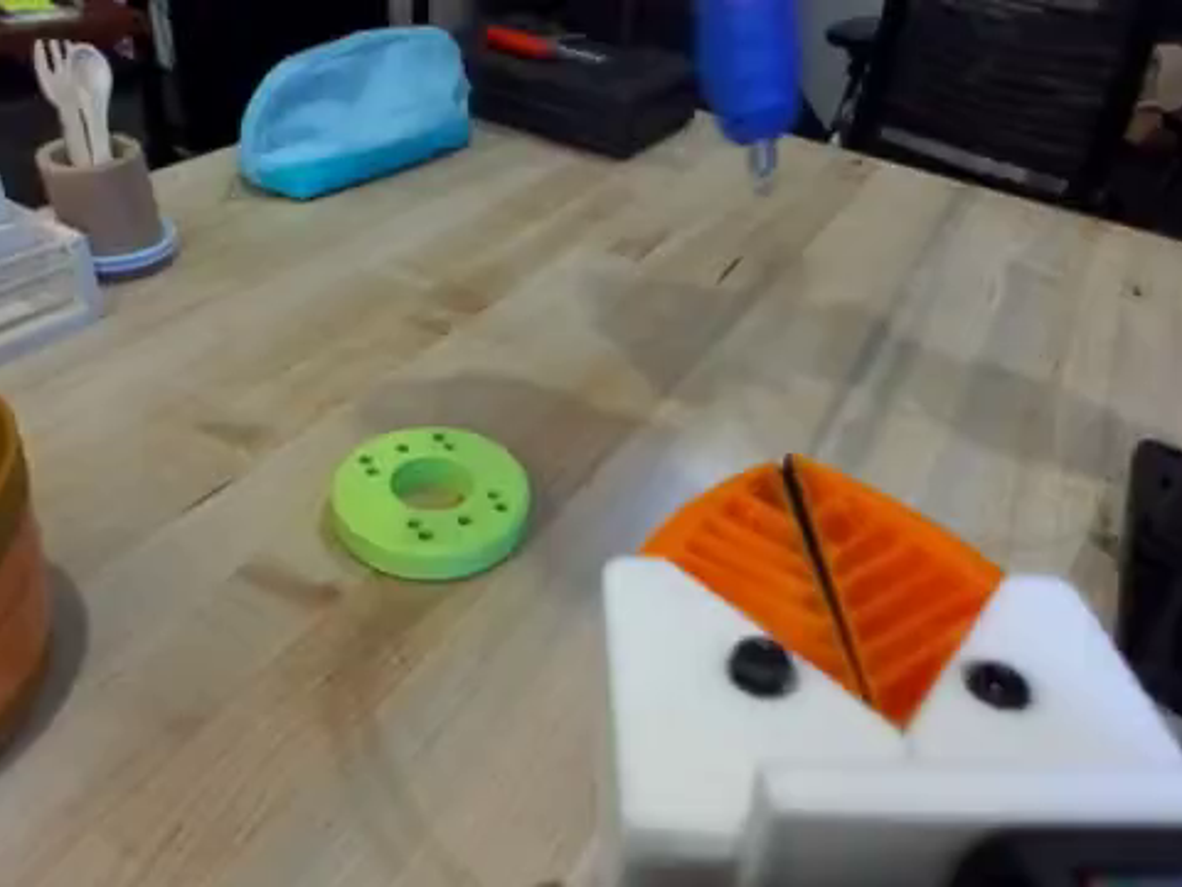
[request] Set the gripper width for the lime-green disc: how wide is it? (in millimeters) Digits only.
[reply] 86
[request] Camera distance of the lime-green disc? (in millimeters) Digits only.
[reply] 424
